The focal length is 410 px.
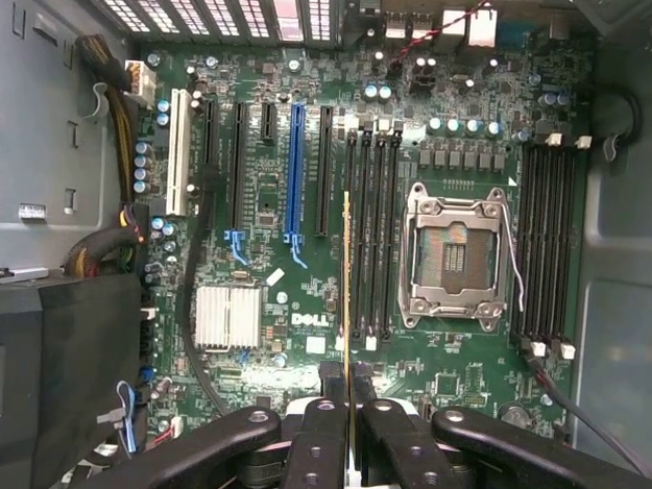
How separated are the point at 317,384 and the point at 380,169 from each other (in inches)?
6.32

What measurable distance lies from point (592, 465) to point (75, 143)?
0.898ft

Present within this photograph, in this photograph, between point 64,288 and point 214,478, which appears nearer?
point 214,478

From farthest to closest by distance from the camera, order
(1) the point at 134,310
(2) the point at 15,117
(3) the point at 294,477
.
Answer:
(1) the point at 134,310 → (2) the point at 15,117 → (3) the point at 294,477

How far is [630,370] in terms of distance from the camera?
24.2 centimetres

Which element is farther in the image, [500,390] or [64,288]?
[500,390]

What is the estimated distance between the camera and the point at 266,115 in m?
0.286

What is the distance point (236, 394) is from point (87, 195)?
0.168 m

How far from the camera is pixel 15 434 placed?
0.175m

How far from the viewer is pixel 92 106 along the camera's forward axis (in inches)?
9.95

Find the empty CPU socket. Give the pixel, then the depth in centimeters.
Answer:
(459, 255), 29.0 centimeters

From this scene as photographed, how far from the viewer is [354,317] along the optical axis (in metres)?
0.291

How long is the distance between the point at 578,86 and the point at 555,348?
7.31 inches

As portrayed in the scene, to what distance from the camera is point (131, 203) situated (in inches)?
10.73

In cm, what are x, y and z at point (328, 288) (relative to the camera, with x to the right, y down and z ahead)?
(0.2, 3.1, 29.5)

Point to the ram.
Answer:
[346,296]

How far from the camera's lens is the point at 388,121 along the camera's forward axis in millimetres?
275

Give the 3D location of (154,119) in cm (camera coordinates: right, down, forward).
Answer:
(-12.2, -9.0, 29.4)

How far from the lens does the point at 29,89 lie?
0.201 m
